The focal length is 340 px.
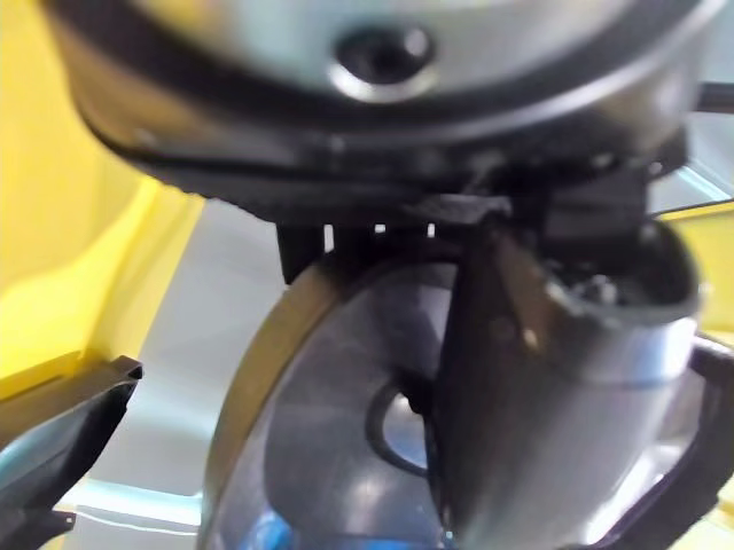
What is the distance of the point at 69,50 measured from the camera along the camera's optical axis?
0.04 m

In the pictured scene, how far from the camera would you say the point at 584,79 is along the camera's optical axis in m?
0.04

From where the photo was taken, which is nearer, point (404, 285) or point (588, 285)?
point (588, 285)

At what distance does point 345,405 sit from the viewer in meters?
0.10

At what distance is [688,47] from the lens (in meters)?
0.04

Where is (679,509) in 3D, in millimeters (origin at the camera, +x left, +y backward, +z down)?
(-84, -96, 61)

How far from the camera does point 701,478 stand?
95 mm

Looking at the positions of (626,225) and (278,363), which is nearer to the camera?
(626,225)

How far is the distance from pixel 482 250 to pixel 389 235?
0.03 metres

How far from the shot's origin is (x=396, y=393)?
0.10m

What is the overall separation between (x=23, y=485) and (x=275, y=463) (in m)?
0.23

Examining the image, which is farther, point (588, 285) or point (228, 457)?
point (228, 457)

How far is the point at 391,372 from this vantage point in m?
0.10

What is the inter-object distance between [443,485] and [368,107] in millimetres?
73

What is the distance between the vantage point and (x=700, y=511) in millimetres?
101

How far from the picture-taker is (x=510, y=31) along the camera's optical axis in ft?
0.13

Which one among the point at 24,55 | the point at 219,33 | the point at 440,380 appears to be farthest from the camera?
the point at 24,55

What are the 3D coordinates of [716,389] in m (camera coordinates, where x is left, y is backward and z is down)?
(-0.093, -0.094, 0.026)

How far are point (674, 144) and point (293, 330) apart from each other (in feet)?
0.29

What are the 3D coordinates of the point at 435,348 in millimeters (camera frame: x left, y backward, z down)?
(-14, -93, 15)

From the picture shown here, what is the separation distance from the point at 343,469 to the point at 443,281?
6.2 centimetres

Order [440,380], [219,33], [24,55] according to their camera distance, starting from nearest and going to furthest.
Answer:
1. [219,33]
2. [440,380]
3. [24,55]

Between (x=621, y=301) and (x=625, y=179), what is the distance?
19 millimetres
